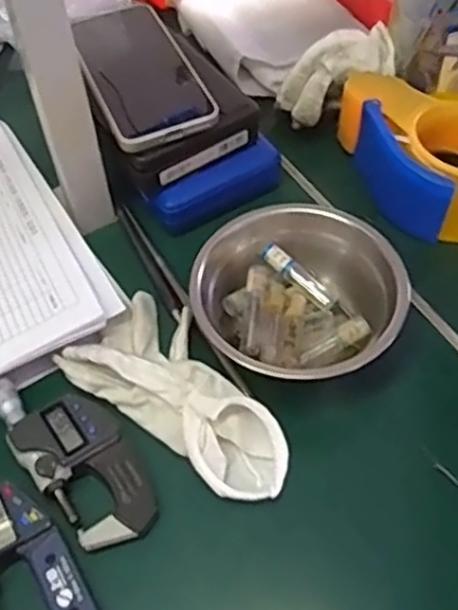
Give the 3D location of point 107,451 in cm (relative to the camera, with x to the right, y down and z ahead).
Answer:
(-7.1, 8.4, 41.4)

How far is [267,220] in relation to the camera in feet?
1.506

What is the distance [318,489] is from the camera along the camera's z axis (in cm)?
86.2

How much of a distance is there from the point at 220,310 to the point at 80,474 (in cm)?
13.5

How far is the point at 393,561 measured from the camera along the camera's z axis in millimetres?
803

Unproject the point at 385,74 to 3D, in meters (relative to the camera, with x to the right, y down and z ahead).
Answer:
(0.122, -0.180, 0.536)

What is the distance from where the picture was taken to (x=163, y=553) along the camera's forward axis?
0.888 m

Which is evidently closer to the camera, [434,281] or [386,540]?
[434,281]

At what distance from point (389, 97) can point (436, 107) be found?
37mm

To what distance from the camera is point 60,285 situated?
46.7 cm

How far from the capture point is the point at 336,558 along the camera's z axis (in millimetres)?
834

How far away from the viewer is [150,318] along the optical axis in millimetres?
470

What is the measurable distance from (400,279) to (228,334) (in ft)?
0.387

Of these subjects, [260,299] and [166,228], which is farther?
[166,228]

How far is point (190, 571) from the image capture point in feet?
2.889

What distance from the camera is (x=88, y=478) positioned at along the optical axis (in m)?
0.419

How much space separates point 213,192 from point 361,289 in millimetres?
138

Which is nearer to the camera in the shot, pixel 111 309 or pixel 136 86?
pixel 111 309

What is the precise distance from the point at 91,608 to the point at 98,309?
0.558 ft

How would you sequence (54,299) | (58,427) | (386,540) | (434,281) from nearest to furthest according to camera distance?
1. (58,427)
2. (54,299)
3. (434,281)
4. (386,540)

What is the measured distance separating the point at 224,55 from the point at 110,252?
0.695ft

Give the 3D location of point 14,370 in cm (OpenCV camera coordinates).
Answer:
(-13.5, 4.1, 43.9)

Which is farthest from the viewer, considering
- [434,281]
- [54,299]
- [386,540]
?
[386,540]
